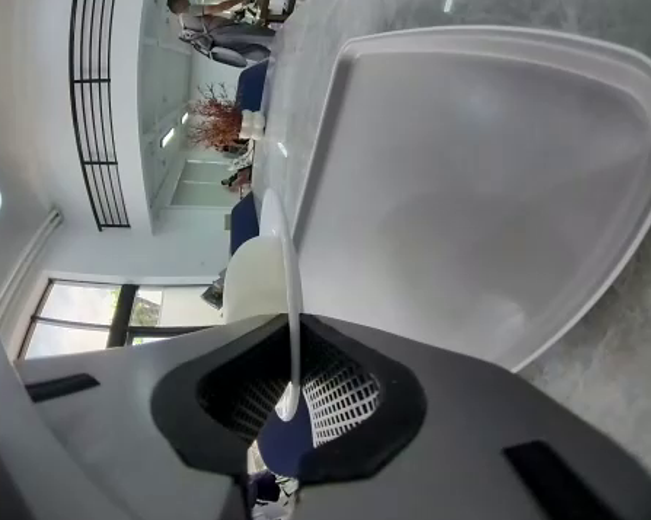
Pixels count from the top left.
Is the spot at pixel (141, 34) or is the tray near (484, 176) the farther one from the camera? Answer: The spot at pixel (141, 34) sits farther back.
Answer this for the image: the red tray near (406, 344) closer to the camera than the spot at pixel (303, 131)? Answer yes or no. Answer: This image doesn't seem to have a red tray in it.
